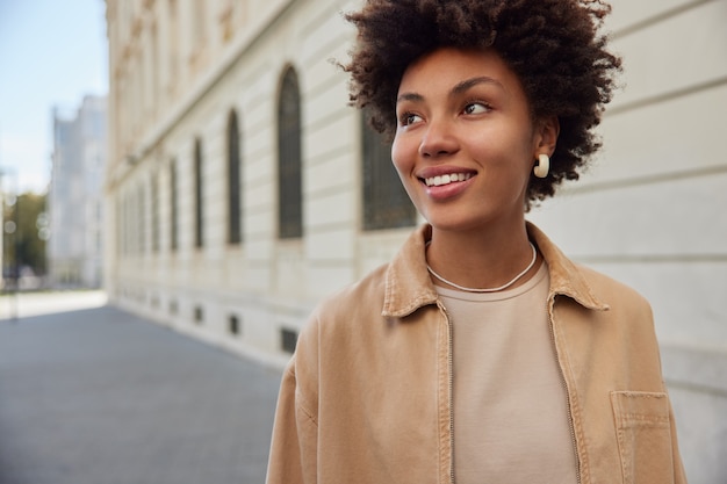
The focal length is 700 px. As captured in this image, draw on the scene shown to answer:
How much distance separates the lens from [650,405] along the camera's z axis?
1.57 meters

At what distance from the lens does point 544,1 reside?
63.3 inches

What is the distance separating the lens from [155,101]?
22859mm

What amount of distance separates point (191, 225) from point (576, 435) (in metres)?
16.4

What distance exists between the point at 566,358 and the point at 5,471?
18.5 feet

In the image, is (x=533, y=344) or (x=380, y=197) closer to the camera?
(x=533, y=344)

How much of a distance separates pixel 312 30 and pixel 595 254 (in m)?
5.96

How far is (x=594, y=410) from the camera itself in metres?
1.50

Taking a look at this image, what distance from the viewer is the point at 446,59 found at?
1.51 m

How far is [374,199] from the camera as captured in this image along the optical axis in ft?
27.7

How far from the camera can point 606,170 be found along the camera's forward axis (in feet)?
16.4

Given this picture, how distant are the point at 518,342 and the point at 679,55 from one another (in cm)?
366

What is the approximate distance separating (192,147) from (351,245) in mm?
9447

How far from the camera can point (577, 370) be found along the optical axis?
4.95ft

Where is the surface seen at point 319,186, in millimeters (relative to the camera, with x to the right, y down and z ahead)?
(-599, -767, 9648)

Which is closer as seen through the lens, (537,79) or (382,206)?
(537,79)

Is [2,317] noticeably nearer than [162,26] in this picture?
No

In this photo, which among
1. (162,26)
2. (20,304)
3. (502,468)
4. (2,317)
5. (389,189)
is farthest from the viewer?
(20,304)

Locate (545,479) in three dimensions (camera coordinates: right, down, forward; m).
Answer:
(0.38, 0.49, 1.45)

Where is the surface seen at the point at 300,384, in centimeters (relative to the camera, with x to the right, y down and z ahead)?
(-14, 32, 157)

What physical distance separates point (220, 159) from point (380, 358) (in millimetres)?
13580

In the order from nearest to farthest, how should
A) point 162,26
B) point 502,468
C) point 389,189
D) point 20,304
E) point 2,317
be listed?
point 502,468 < point 389,189 < point 162,26 < point 2,317 < point 20,304

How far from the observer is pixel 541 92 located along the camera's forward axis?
163 cm
